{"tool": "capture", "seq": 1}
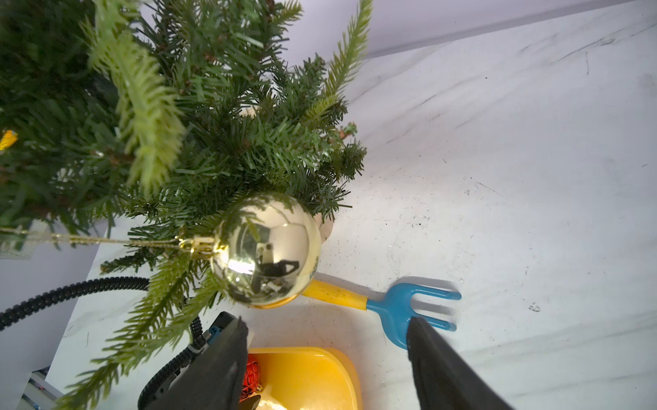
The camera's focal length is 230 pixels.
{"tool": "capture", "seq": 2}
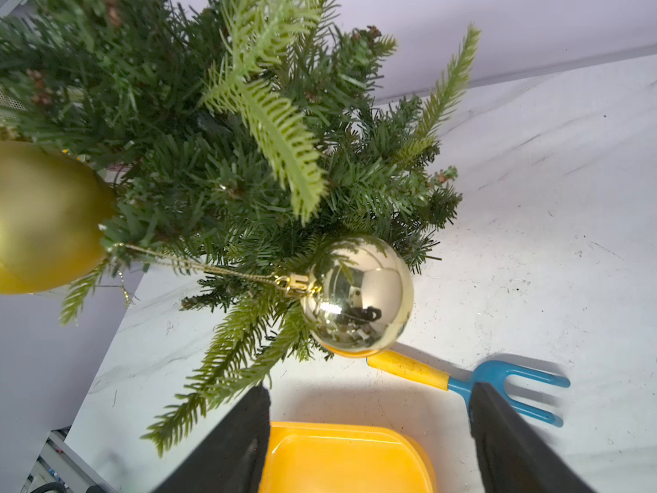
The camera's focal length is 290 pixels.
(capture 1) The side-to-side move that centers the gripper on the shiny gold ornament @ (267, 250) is 2.9 cm left.
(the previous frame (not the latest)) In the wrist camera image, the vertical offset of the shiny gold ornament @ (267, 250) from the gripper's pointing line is 1.7 cm up.
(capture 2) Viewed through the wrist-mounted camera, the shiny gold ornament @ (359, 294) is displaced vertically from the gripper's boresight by 0.5 cm up.
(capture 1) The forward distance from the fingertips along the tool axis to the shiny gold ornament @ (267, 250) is 2.7 cm.
